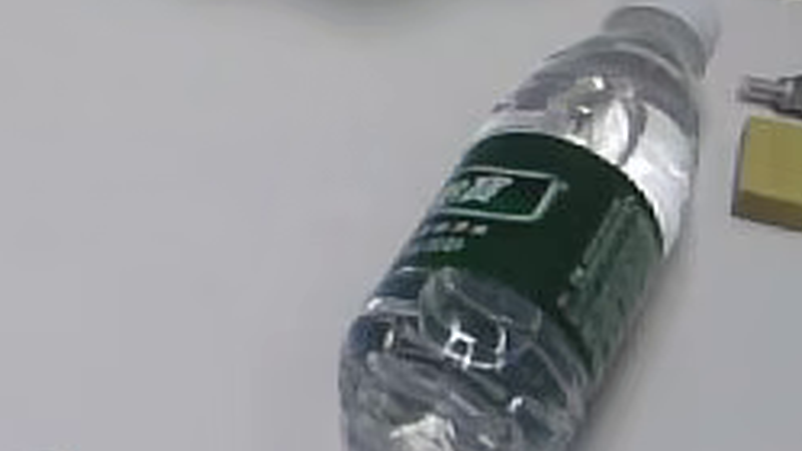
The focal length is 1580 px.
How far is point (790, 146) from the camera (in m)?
0.470
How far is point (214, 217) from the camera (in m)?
0.463
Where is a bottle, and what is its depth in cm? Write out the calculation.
Position in the image: (481, 349)
Endpoints: (450, 184), (647, 286)
Apparent size = sqrt((647 - 450)**2 + (286 - 184)**2) = 222 px
Real size ~ 5.6 cm
Distance = focal length * real size / apparent size = 1580 * 5.6 / 222 = 39.9 cm
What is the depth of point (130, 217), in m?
0.463
